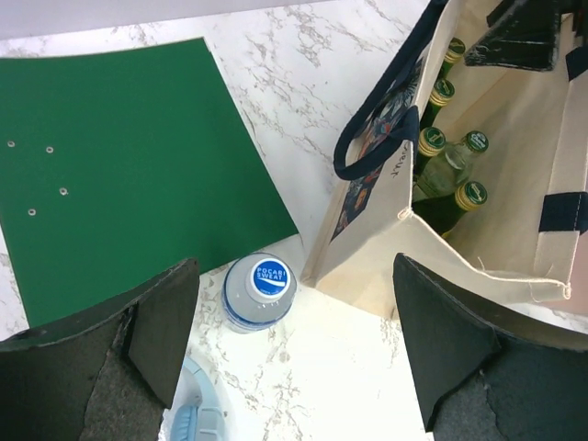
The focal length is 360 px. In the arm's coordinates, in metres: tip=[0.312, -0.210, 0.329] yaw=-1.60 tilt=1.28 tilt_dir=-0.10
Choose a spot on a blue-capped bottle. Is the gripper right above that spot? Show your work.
Blue-capped bottle: at (260, 282)
Where the gripper would land: (255, 316)
Gap right in the picture ≈ -0.002 m
Gap up in the picture ≈ 0.018 m
Picture right, in the arm's axes = (cos(yaw), sin(yaw)) = (cos(-1.60), sin(-1.60)) = (-0.029, -1.000)
Picture up, in the arm's axes = (-sin(yaw), cos(yaw)) = (1.000, -0.029)
Move = gap right * picture right + gap up * picture up = -0.002 * (-0.029, -1.000) + 0.018 * (1.000, -0.029) = (0.018, 0.001) m
New position = tip + move = (0.312, -0.210) + (0.018, 0.001) = (0.330, -0.209) m
Length of the move = sqrt(0.018^2 + 0.001^2) = 0.018 m
Lined up (within 0.02 m)? 0.018 < 0.02, so yes
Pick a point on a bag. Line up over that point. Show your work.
Bag: at (509, 252)
Where the gripper would land: (255, 316)
Gap right in the picture ≈ 0.217 m
Gap up in the picture ≈ 0.054 m
Picture right, in the arm's axes = (cos(yaw), sin(yaw)) = (cos(-1.60), sin(-1.60)) = (-0.029, -1.000)
Picture up, in the arm's axes = (-sin(yaw), cos(yaw)) = (1.000, -0.029)
Move = gap right * picture right + gap up * picture up = 0.217 * (-0.029, -1.000) + 0.054 * (1.000, -0.029) = (0.048, -0.219) m
New position = tip + move = (0.312, -0.210) + (0.048, -0.219) = (0.360, -0.429) m
Length of the move = sqrt(0.048^2 + (-0.219)^2) = 0.224 m
Lined up to begin with (within 0.02 m)? 0.224 >= 0.02, so no
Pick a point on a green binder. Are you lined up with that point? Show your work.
Green binder: at (133, 174)
Where the gripper would land: (255, 316)
Gap right in the picture ≈ -0.134 m
Gap up in the picture ≈ 0.167 m
Picture right, in the arm's axes = (cos(yaw), sin(yaw)) = (cos(-1.60), sin(-1.60)) = (-0.029, -1.000)
Picture up, in the arm's axes = (-sin(yaw), cos(yaw)) = (1.000, -0.029)
Move = gap right * picture right + gap up * picture up = -0.134 * (-0.029, -1.000) + 0.167 * (1.000, -0.029) = (0.171, 0.129) m
New position = tip + move = (0.312, -0.210) + (0.171, 0.129) = (0.483, -0.081) m
Length of the move = sqrt(0.171^2 + 0.129^2) = 0.214 m
Lined up (within 0.02 m)? 0.214 >= 0.02, so no
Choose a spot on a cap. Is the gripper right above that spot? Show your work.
Cap: at (470, 195)
Where the gripper would land: (255, 316)
Gap right in the picture ≈ 0.201 m
Gap up in the picture ≈ 0.116 m
Picture right, in the arm's axes = (cos(yaw), sin(yaw)) = (cos(-1.60), sin(-1.60)) = (-0.029, -1.000)
Picture up, in the arm's axes = (-sin(yaw), cos(yaw)) = (1.000, -0.029)
Move = gap right * picture right + gap up * picture up = 0.201 * (-0.029, -1.000) + 0.116 * (1.000, -0.029) = (0.110, -0.204) m
New position = tip + move = (0.312, -0.210) + (0.110, -0.204) = (0.422, -0.414) m
Length of the move = sqrt(0.110^2 + (-0.204)^2) = 0.232 m
Lined up (within 0.02 m)? 0.232 >= 0.02, so no
